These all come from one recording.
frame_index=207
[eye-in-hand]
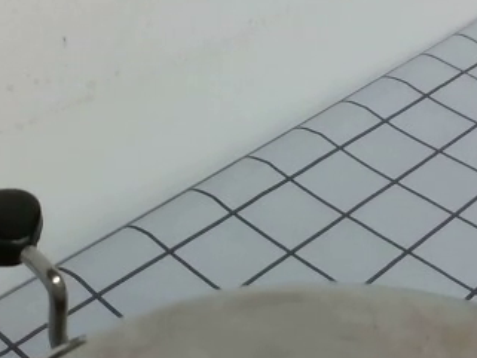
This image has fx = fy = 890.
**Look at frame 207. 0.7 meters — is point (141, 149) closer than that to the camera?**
Yep

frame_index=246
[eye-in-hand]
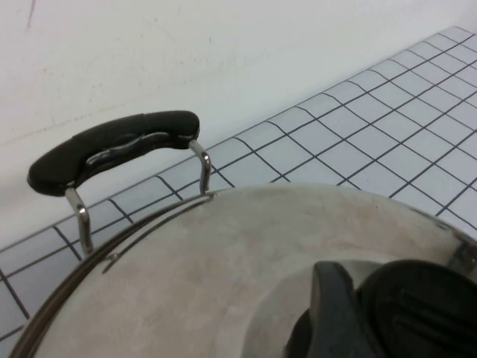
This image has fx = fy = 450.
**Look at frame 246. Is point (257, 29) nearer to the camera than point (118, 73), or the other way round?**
point (118, 73)

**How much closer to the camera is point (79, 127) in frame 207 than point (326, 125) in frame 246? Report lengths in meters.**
0.087

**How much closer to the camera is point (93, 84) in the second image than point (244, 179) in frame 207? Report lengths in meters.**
0.198

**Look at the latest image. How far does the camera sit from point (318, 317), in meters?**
0.085

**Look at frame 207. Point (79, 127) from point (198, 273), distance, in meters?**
0.094

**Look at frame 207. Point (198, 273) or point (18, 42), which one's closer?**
point (18, 42)

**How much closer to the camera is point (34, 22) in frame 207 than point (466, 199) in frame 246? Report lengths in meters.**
0.065

